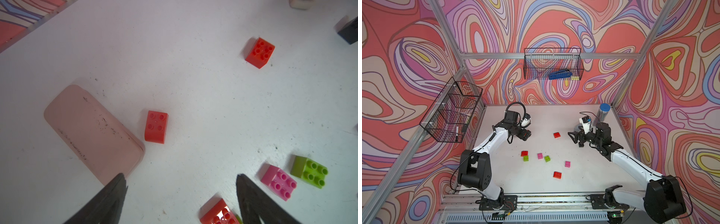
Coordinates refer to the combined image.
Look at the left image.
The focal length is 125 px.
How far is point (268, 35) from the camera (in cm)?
24.3
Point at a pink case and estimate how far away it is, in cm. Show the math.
Location: (93, 133)
Edge pixels: (56, 97), (131, 172)
Span in pixels = √((131 − 56)² + (172 − 97)²) = 106 px
True span ≈ 16.0 cm
Distance from the camera = focal length × true span / span in pixels = 125 × 16.0 / 106 = 18.9 cm
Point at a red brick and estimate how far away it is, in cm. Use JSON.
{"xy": [156, 126], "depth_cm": 19.8}
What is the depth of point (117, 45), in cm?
24.4
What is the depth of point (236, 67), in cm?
23.4
